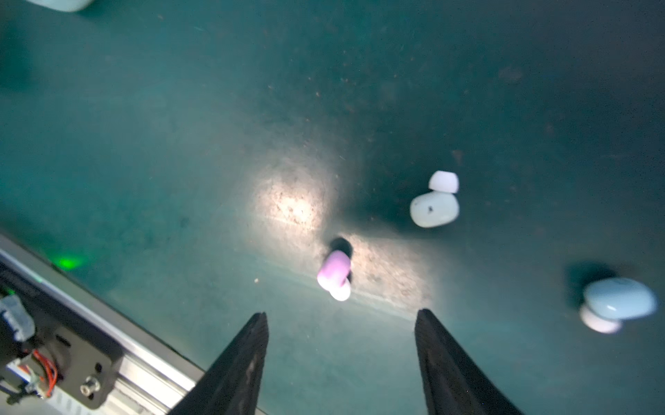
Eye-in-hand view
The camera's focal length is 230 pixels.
<question>Estimate, in the real 3D scene, the distance from the loose pink earbud at (335,274) to the whitish earbud at (434,209). Give it in mm.</question>
<answer>61 millimetres.</answer>
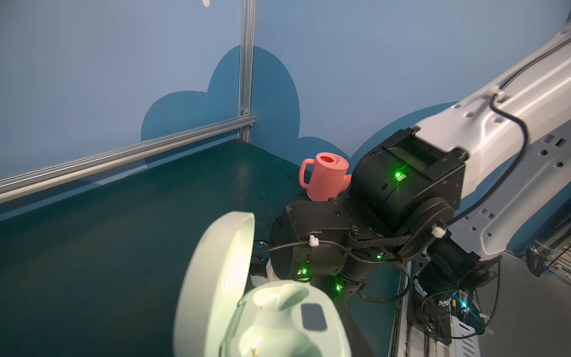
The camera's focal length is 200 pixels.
<question>Estimate, in the real 3D scene, the distance from the surface at (105,102) to the surface at (81,49). Give it in mm.</question>
<answer>96 millimetres.</answer>
